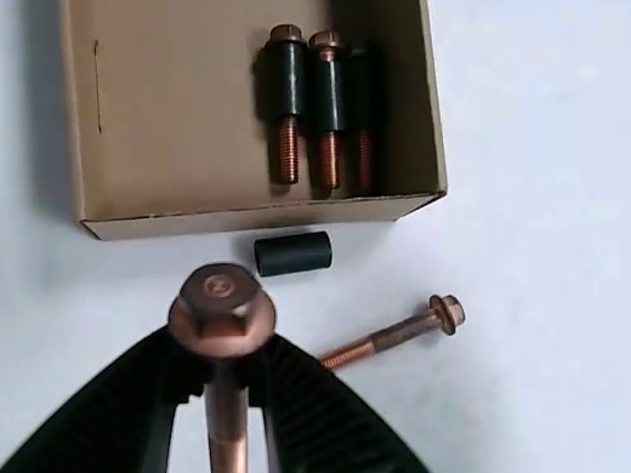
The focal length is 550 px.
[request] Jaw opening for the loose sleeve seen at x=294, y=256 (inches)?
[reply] 0.7 in
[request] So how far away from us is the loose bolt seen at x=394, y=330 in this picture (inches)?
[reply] 11.0 in
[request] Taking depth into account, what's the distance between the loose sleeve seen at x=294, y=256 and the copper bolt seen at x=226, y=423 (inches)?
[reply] 5.7 in
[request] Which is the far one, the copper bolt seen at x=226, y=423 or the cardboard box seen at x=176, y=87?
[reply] The cardboard box
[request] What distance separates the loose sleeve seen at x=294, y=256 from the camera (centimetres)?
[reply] 26.9 cm
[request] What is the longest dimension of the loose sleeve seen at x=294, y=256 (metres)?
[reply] 0.039 m
